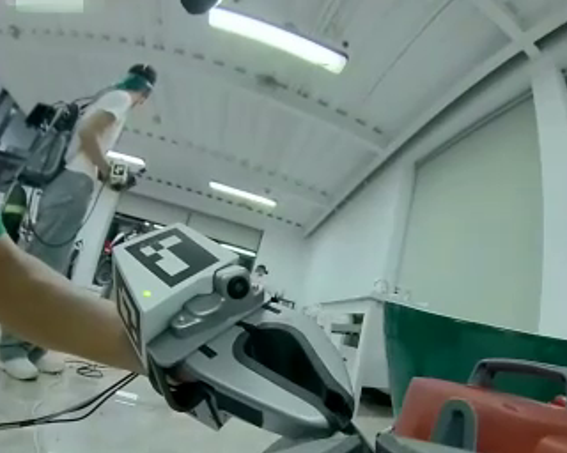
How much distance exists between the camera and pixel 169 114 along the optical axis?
4.05 m

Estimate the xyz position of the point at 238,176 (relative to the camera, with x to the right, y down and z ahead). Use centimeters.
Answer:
(-79.8, -88.8, 505.7)

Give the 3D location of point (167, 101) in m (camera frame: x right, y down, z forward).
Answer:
(-1.604, -1.704, 3.789)

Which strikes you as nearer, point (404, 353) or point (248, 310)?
point (248, 310)

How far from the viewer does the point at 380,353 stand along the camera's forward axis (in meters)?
1.43

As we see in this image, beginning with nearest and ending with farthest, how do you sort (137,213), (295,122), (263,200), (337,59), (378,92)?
(337,59), (378,92), (295,122), (263,200), (137,213)

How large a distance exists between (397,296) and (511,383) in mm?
1525

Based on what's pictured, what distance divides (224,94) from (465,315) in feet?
11.56

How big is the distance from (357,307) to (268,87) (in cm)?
252.1

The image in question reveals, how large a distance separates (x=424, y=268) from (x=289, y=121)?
2487mm

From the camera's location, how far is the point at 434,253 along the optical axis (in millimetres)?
1973

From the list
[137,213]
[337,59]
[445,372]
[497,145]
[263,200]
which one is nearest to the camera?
[445,372]

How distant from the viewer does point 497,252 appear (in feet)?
4.43

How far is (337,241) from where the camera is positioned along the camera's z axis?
4.17 metres

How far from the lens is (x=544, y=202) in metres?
0.99

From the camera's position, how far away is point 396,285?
236.0cm

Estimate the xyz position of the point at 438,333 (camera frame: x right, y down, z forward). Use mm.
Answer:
(403, 274, 587)

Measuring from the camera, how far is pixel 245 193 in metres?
4.97

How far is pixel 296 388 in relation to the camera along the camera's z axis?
142 mm

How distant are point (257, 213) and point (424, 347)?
5484mm

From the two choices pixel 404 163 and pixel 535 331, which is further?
pixel 404 163

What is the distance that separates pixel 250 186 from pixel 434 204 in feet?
11.05

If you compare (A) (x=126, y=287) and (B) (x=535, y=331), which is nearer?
(A) (x=126, y=287)
